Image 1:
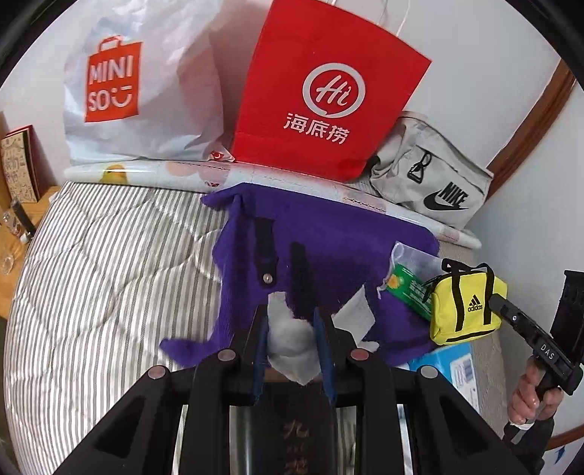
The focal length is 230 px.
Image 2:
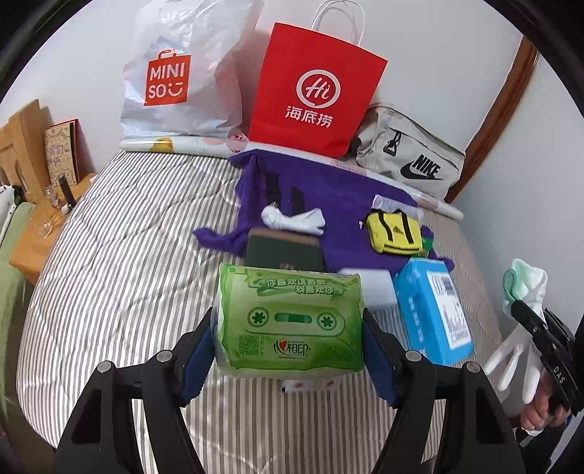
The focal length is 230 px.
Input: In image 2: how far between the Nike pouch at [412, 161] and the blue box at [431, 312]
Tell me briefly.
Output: About 378 mm, straight-line.
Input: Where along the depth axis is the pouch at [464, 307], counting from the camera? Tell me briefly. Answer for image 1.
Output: 179 mm from the camera.
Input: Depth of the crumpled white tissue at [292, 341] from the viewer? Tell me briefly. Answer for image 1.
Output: Roughly 100 mm.
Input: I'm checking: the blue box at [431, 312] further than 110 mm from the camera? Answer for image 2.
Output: yes
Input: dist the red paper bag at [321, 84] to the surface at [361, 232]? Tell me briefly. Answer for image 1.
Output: Roughly 217 mm.
